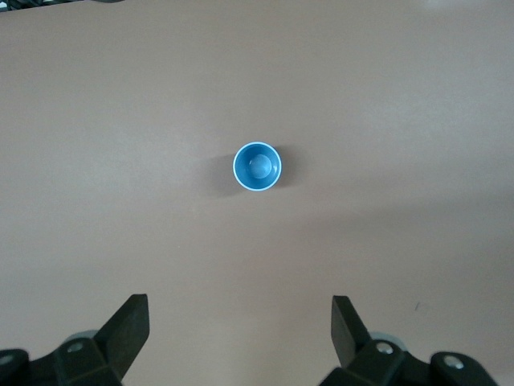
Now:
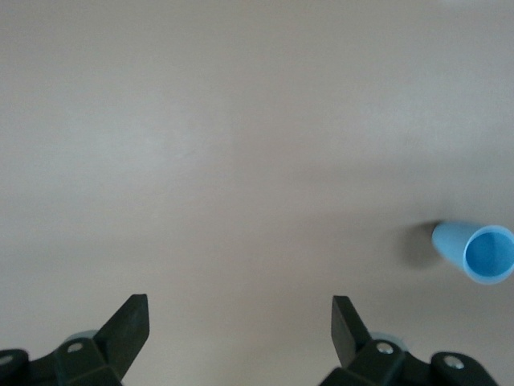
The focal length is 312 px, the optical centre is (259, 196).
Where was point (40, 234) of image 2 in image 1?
[97, 232]
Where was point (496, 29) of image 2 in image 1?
[473, 28]
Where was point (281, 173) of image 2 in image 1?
[301, 163]
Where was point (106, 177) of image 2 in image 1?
[151, 178]
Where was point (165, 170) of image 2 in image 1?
[201, 169]
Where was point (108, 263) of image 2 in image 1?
[157, 253]
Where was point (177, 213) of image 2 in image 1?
[214, 205]
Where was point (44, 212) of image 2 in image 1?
[100, 213]
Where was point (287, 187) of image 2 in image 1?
[306, 175]
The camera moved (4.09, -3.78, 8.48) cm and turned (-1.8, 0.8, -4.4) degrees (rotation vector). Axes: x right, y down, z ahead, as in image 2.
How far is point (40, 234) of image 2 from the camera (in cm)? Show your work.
In image 1: (97, 232)
Lens distortion: small
Corrected for the turn = (97, 232) rotated by (1.8, -0.8, 4.4) degrees = (90, 210)
Shift in x = 90 - 40 = 50 px
Pixels from centre = 90 - 259 = -169 px
Depth = (focal length · move right - pixels from centre · move ahead) / shift = (312 · 4.09 - (-169) · 8.48) / 50 = (1276.08 - (-1433.12)) / 50 = 2709.2 / 50 = 54.2 cm
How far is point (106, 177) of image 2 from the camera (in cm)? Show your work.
In image 1: (151, 178)
Lens distortion: small
Corrected for the turn = (151, 178) rotated by (1.8, -0.8, 4.4) degrees = (148, 160)
Shift in x = 148 - 106 = 42 px
Pixels from centre = 148 - 259 = -111 px
Depth = (focal length · move right - pixels from centre · move ahead) / shift = (312 · 4.09 - (-111) · 8.48) / 42 = (1276.08 - (-941.28)) / 42 = 2217.36 / 42 = 52.8 cm
